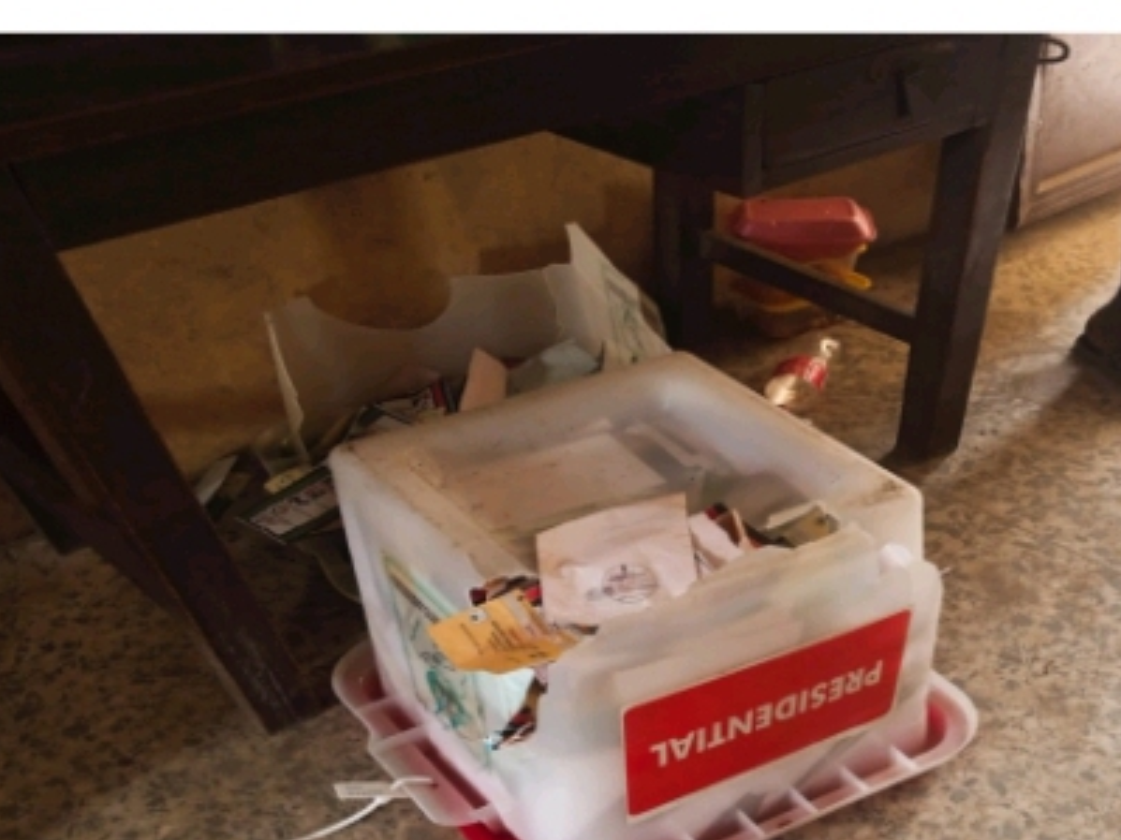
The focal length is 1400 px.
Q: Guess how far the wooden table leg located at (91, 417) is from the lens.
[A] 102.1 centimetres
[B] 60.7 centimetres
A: [A] 102.1 centimetres
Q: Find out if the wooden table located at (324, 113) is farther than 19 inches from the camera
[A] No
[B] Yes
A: [B] Yes
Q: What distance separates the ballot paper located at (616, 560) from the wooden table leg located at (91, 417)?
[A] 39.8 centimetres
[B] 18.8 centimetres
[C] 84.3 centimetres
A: [A] 39.8 centimetres
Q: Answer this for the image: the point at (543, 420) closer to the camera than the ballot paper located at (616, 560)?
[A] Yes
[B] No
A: [B] No
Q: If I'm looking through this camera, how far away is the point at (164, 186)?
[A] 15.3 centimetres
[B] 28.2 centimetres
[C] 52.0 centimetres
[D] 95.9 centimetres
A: [D] 95.9 centimetres
